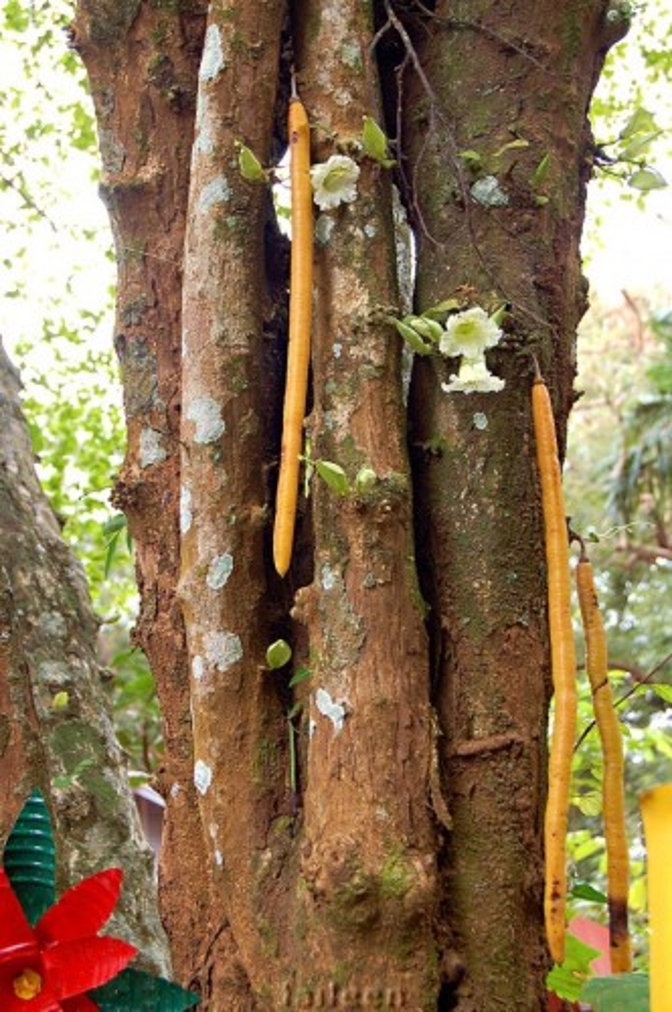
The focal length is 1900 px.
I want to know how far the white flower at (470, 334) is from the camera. Roughly 1.94 metres from the viewpoint.
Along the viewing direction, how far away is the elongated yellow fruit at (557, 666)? 1.85 metres or so.
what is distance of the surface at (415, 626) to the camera Close to 1.89 metres.
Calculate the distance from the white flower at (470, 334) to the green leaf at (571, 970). approx 0.64 metres
